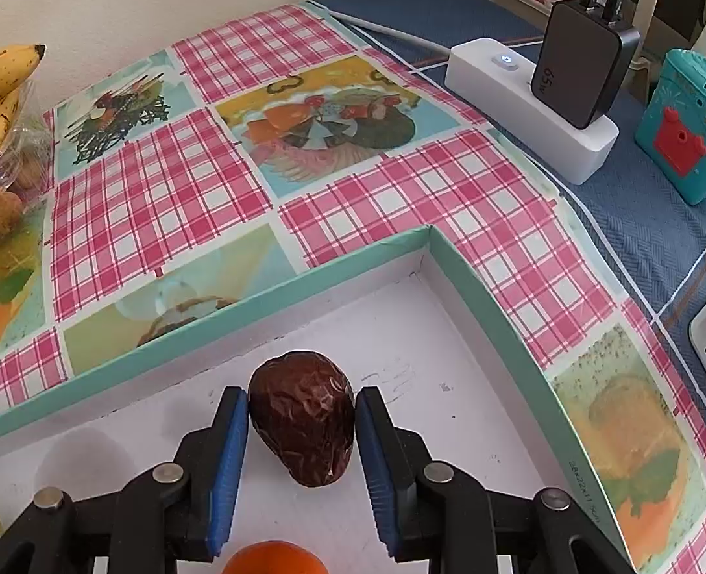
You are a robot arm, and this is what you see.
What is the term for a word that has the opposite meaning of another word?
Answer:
A word with the opposite meaning of another is called an antonym.
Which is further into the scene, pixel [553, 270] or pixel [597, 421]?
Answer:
Pixel [553, 270].
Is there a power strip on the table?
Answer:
Yes, there is a white power strip on the table.
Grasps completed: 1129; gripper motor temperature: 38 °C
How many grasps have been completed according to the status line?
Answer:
A total of 1129 grasps have been completed.
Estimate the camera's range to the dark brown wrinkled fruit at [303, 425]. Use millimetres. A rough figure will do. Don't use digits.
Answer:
One hundred seven millimetres.
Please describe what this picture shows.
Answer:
A two-fingered gripper is positioned around a wrinkled brown item above a shallow white box with a green rim, which rests on a table with a pink checked covering.
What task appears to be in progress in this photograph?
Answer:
Grasping a wrinkled brown fruit
